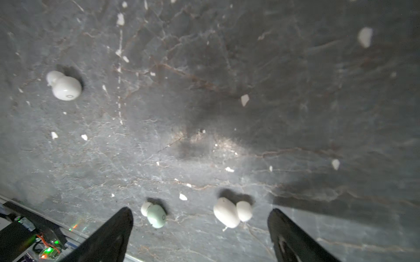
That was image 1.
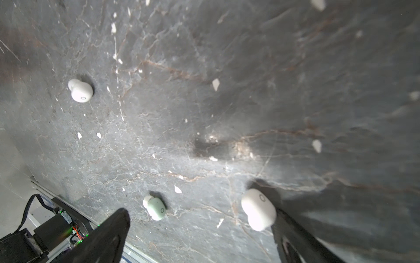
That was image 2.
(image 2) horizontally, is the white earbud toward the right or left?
left

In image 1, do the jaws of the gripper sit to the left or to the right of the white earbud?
right

